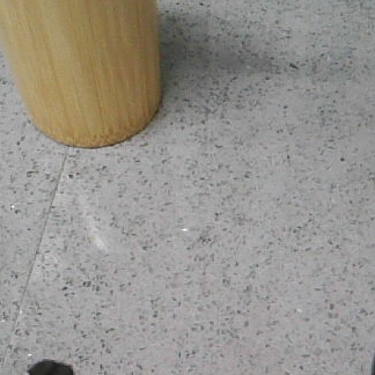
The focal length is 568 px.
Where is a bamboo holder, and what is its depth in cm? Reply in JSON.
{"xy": [79, 52], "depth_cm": 26.2}
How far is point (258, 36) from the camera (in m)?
0.369
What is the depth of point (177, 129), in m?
0.331
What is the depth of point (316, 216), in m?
0.304
